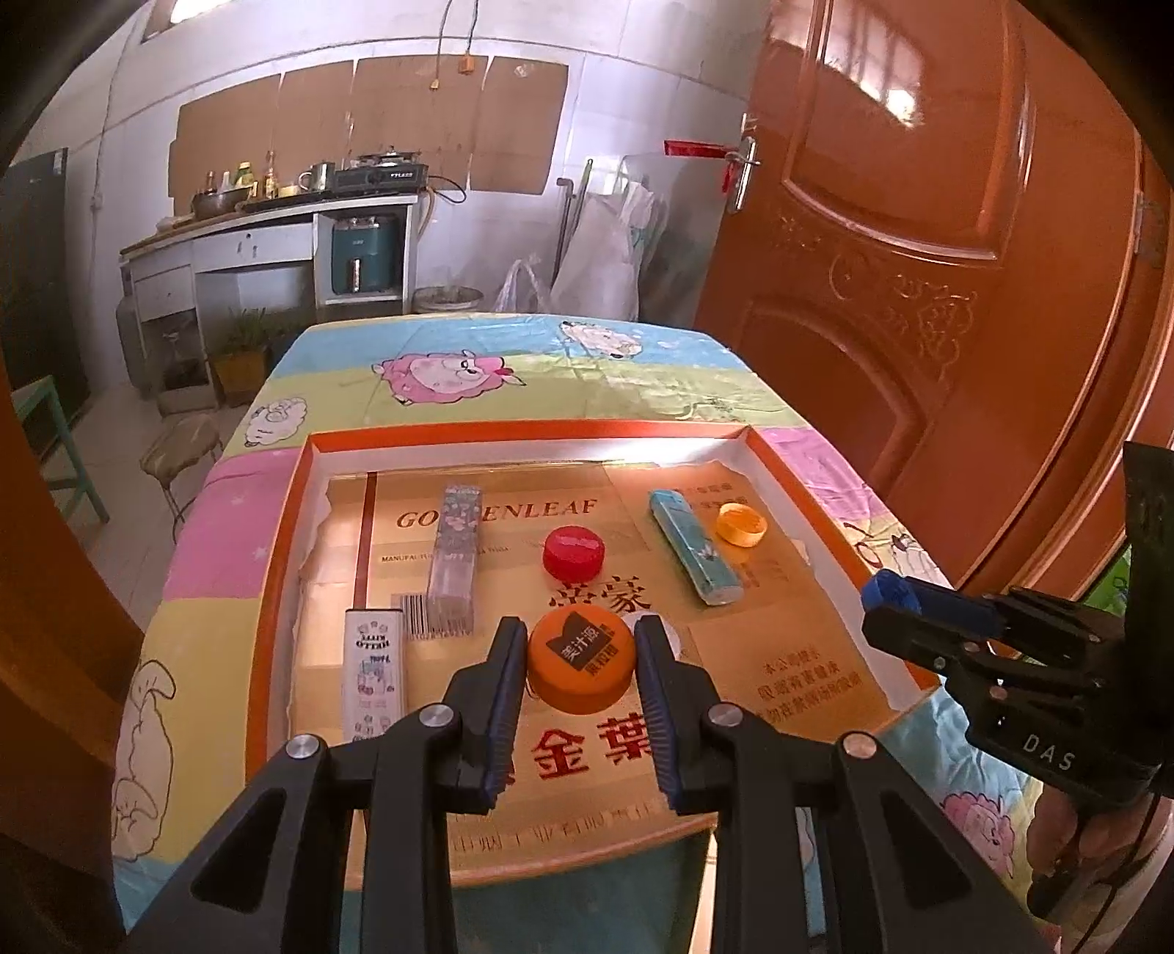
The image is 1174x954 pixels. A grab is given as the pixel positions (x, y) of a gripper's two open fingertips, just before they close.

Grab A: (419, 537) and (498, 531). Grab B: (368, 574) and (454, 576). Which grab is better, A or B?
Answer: A

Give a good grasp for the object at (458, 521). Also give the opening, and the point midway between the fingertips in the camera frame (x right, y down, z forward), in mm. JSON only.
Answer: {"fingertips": [[415, 553], [500, 559]], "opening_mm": 41, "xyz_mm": [-60, 21, 210]}

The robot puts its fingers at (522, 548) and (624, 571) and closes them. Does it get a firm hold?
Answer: Yes

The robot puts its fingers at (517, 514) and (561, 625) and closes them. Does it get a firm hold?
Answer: No

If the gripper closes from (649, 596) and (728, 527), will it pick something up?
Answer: No

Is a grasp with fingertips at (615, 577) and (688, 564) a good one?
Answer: No

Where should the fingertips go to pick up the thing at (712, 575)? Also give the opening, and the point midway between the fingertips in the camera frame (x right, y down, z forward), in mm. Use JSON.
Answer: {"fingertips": [[654, 550], [721, 545]], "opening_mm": 44, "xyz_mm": [59, 19, 245]}

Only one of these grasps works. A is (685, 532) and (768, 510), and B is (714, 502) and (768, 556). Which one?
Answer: B

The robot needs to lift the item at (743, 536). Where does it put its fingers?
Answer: [[701, 509], [774, 549]]

